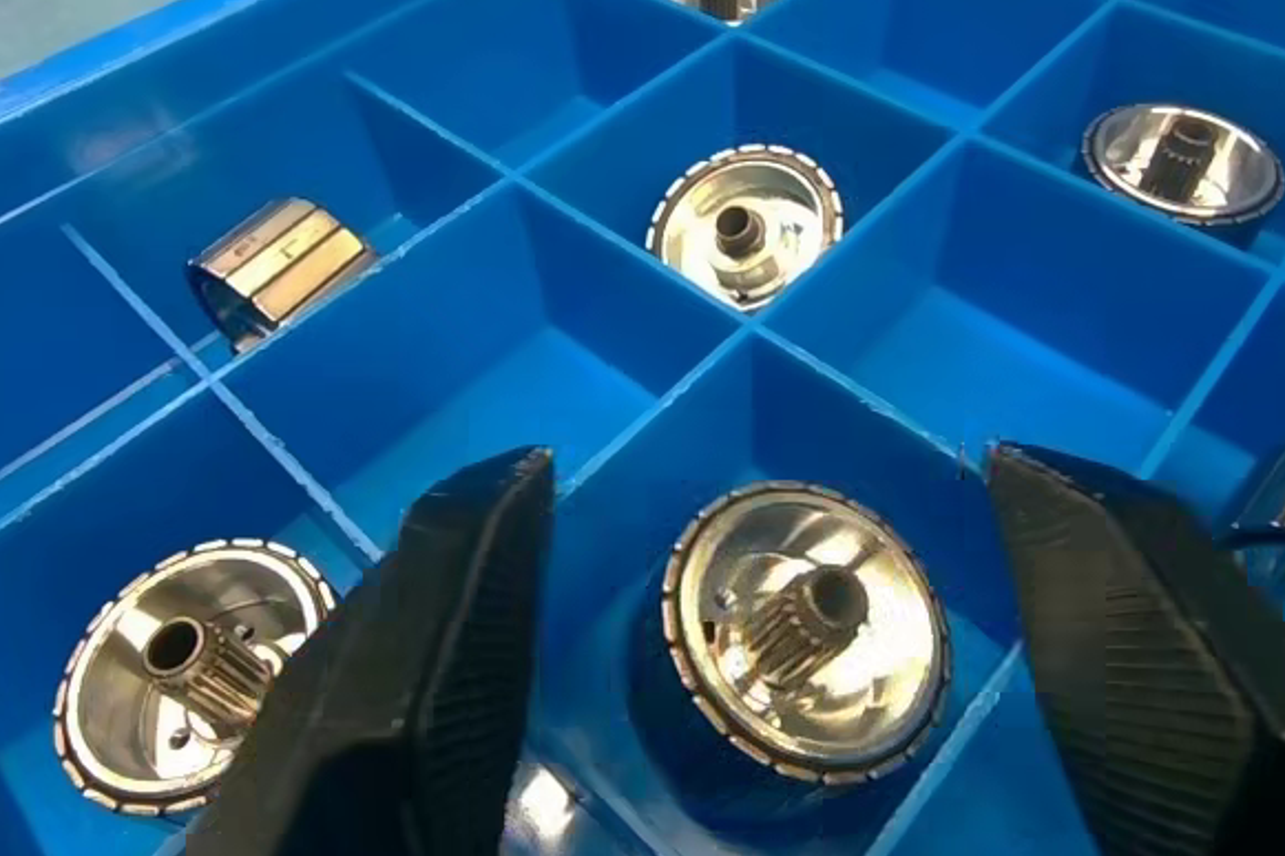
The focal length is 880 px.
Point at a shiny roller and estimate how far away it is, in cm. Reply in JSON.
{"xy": [806, 629], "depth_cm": 10.1}
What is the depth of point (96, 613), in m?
0.12
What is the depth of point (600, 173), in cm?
15.8
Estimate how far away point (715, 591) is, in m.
0.11
